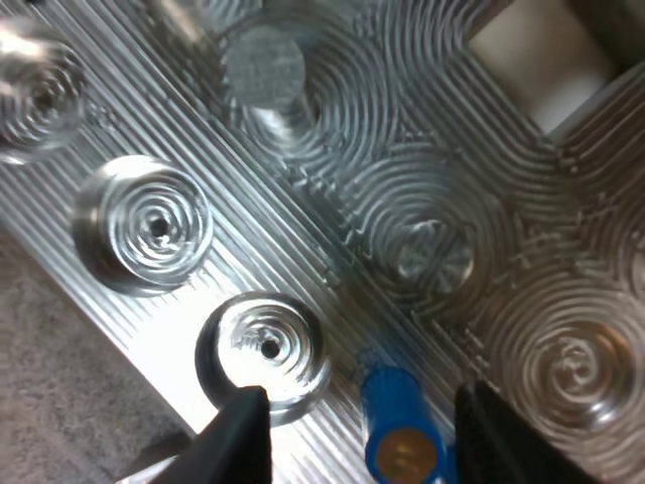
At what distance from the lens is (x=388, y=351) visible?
180 mm

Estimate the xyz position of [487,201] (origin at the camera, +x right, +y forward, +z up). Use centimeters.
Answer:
(4.5, 17.6, 1.4)

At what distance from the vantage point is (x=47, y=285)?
0.24 metres

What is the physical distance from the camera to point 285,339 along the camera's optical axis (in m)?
0.18

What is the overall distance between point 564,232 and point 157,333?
12.2cm

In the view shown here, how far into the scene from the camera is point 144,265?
0.18 m

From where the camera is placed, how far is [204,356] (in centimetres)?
18.2

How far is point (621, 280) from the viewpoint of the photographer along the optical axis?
0.580 feet

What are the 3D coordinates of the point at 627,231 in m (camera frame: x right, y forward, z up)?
(0.084, 0.176, 0.006)

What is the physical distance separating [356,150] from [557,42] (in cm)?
6.8

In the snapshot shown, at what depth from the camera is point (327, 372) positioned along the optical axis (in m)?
0.18

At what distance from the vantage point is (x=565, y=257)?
0.18 m

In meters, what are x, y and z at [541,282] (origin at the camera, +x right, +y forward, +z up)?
(0.061, 0.177, -0.009)

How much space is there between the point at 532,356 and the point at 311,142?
0.09m

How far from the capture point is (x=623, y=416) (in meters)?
0.18

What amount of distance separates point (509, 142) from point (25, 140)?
5.48 inches

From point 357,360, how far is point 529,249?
0.06 metres

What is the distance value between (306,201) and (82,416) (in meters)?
0.14
